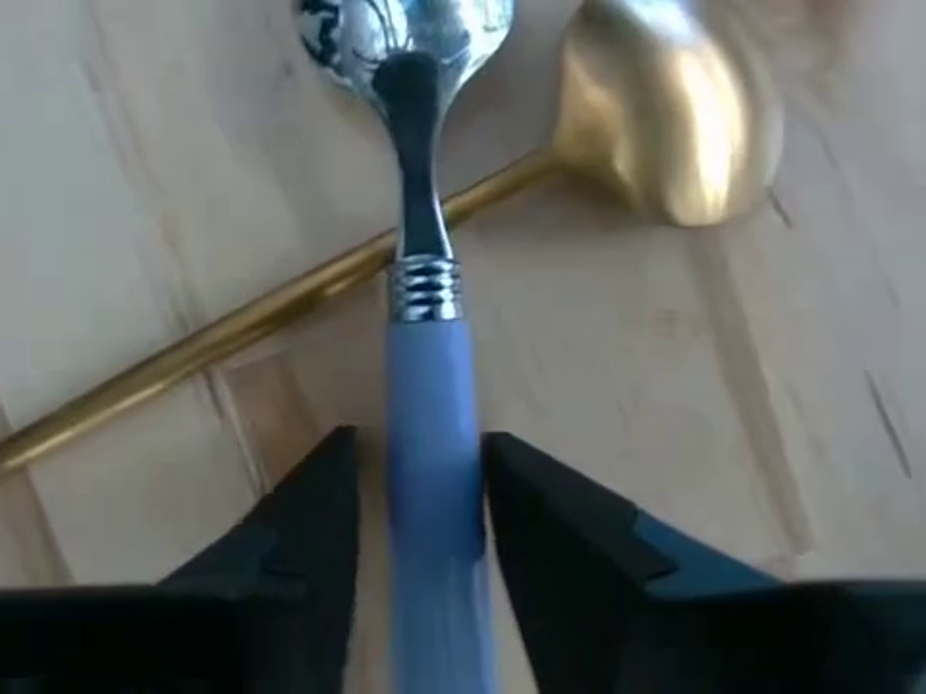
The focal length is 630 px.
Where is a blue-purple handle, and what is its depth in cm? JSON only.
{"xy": [440, 606], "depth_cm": 9.2}
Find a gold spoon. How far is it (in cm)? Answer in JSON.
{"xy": [668, 126], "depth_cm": 9.2}
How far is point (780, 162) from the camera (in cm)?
9.9
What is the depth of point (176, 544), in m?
0.116
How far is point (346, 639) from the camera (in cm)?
8.4
